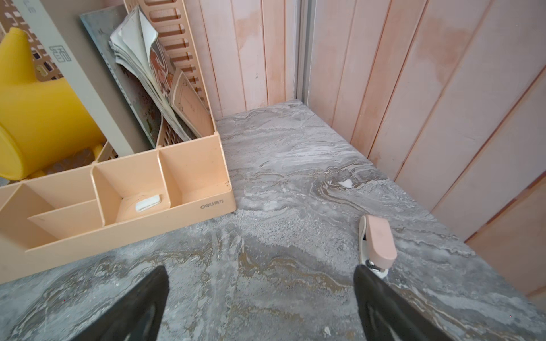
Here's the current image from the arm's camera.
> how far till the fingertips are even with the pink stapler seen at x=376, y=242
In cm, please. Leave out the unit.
9.6
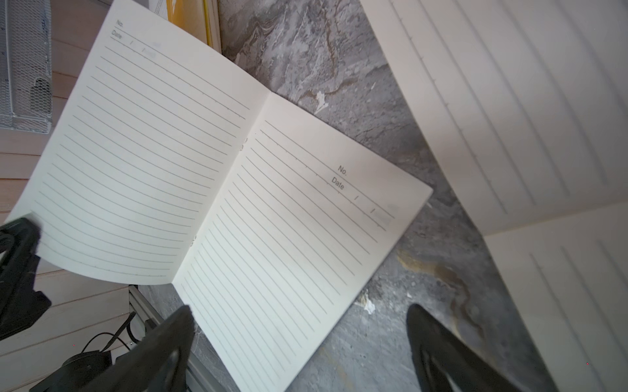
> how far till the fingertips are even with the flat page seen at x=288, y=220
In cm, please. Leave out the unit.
7.9
